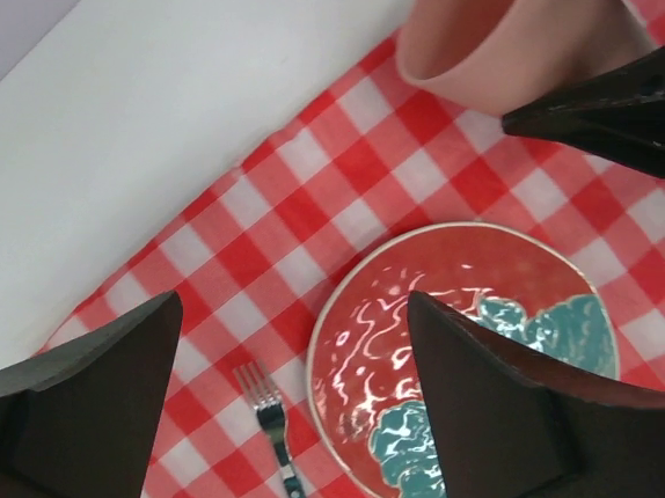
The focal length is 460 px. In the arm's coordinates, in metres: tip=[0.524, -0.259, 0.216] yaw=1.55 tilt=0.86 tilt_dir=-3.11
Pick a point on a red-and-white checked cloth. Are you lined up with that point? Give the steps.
Red-and-white checked cloth: at (380, 161)
Where the gripper would land if it went straight down: (310, 267)
Offset right in the picture: about 0.050 m
Offset up in the picture: about 0.077 m
Picture right, in the arm's axes = (cos(yaw), sin(yaw)) = (cos(1.55), sin(1.55)) = (0.021, 1.000)
Picture up, in the arm's axes = (-sin(yaw), cos(yaw)) = (-1.000, 0.021)
Move = offset right * picture right + offset up * picture up = 0.050 * (0.021, 1.000) + 0.077 * (-1.000, 0.021) = (-0.076, 0.052) m
Goal = tip + move = (0.524, -0.259) + (-0.076, 0.052) = (0.448, -0.207) m
Distance to move = sqrt((-0.076)^2 + 0.052^2) = 0.092 m
Lined up (within 0.02 m)? 0.092 >= 0.02, so no
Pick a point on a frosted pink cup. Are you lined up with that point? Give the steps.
Frosted pink cup: at (496, 35)
Where the gripper would land if it went straight down: (310, 267)
Offset right in the picture: about 0.080 m
Offset up in the picture: about 0.104 m
Picture right, in the arm's axes = (cos(yaw), sin(yaw)) = (cos(1.55), sin(1.55)) = (0.021, 1.000)
Picture up, in the arm's axes = (-sin(yaw), cos(yaw)) = (-1.000, 0.021)
Move = offset right * picture right + offset up * picture up = 0.080 * (0.021, 1.000) + 0.104 * (-1.000, 0.021) = (-0.102, 0.082) m
Goal = tip + move = (0.524, -0.259) + (-0.102, 0.082) = (0.422, -0.177) m
Distance to move = sqrt((-0.102)^2 + 0.082^2) = 0.131 m
Lined up (within 0.02 m)? 0.131 >= 0.02, so no
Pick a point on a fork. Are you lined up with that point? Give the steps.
Fork: at (260, 388)
Where the gripper would land if it went straight down: (310, 267)
Offset right in the picture: about -0.039 m
Offset up in the picture: about -0.093 m
Picture right, in the arm's axes = (cos(yaw), sin(yaw)) = (cos(1.55), sin(1.55)) = (0.021, 1.000)
Picture up, in the arm's axes = (-sin(yaw), cos(yaw)) = (-1.000, 0.021)
Move = offset right * picture right + offset up * picture up = -0.039 * (0.021, 1.000) + (-0.093) * (-1.000, 0.021) = (0.092, -0.041) m
Goal = tip + move = (0.524, -0.259) + (0.092, -0.041) = (0.616, -0.300) m
Distance to move = sqrt(0.092^2 + (-0.041)^2) = 0.101 m
Lined up (within 0.02 m)? 0.101 >= 0.02, so no
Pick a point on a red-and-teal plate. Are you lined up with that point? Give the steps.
Red-and-teal plate: at (488, 271)
Where the gripper would land if it went straight down: (310, 267)
Offset right in the picture: about 0.128 m
Offset up in the picture: about -0.002 m
Picture right, in the arm's axes = (cos(yaw), sin(yaw)) = (cos(1.55), sin(1.55)) = (0.021, 1.000)
Picture up, in the arm's axes = (-sin(yaw), cos(yaw)) = (-1.000, 0.021)
Move = offset right * picture right + offset up * picture up = 0.128 * (0.021, 1.000) + (-0.002) * (-1.000, 0.021) = (0.005, 0.128) m
Goal = tip + move = (0.524, -0.259) + (0.005, 0.128) = (0.529, -0.131) m
Distance to move = sqrt(0.005^2 + 0.128^2) = 0.128 m
Lined up (within 0.02 m)? 0.128 >= 0.02, so no
